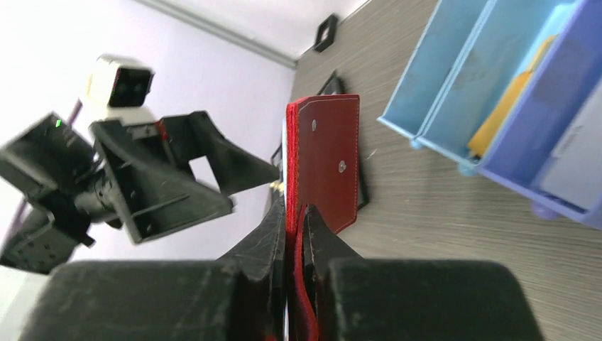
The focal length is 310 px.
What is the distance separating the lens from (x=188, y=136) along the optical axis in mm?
325

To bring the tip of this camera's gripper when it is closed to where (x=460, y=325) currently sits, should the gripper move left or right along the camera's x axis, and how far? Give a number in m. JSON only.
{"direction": "right", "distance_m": 0.018}

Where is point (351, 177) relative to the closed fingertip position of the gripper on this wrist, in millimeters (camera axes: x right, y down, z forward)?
(29, -14, 13)

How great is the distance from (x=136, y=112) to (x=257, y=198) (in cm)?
62.8

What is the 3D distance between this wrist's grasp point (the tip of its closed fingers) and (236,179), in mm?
195

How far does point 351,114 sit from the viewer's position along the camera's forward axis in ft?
0.510

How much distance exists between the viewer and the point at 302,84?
83.6 centimetres

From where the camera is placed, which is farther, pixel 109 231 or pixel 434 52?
pixel 109 231

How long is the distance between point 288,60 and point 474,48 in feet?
2.434

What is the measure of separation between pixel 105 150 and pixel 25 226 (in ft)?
0.538

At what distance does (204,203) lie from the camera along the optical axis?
0.232 metres

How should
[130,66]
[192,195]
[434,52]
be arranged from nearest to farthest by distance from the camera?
[192,195]
[130,66]
[434,52]

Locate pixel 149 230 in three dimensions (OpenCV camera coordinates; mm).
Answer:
(-122, 47, 242)

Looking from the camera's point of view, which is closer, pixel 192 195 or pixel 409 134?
pixel 192 195

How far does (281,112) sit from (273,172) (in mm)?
661

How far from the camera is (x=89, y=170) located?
0.299 meters

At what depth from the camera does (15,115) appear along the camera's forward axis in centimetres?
67.5

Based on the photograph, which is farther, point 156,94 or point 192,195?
point 156,94

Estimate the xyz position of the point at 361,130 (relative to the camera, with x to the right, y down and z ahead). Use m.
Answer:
(0.101, -0.070, 0.528)

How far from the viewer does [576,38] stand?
214 mm

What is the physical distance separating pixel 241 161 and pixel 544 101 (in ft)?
0.882

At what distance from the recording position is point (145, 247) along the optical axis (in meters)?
0.782

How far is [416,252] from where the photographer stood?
36.4 cm

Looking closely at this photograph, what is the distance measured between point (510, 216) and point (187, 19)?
2.853 feet

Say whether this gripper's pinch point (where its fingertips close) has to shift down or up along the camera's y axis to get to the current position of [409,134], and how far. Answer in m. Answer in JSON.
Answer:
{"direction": "up", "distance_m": 0.054}

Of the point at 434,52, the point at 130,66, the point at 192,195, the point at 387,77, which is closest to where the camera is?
the point at 192,195

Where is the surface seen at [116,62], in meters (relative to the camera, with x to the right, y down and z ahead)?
(-0.163, -0.096, 0.266)
